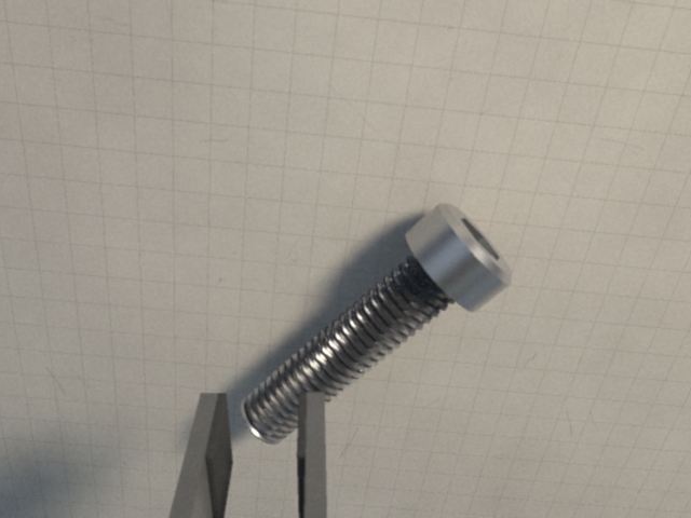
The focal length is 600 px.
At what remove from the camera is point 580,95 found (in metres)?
0.14

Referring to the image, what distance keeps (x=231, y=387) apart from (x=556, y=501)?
0.11 metres

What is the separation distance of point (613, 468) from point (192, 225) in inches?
5.95

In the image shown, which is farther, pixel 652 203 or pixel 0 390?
pixel 0 390

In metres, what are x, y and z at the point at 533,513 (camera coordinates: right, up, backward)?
(0.062, -0.085, -0.203)

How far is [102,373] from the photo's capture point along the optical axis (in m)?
0.17

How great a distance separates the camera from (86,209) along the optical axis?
0.482 feet

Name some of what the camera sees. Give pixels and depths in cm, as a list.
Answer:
- bolt (383, 317): 14.2 cm

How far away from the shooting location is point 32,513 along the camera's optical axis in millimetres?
197

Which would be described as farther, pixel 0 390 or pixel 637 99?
pixel 0 390

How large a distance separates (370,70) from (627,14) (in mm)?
55

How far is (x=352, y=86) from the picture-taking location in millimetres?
135

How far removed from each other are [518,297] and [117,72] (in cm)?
11.4

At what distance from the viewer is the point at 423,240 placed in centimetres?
13.5

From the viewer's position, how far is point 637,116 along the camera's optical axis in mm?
141

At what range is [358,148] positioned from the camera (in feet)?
0.47

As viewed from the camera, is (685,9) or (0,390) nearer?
(685,9)

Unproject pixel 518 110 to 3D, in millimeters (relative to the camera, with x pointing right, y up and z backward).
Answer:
(39, 34, -139)
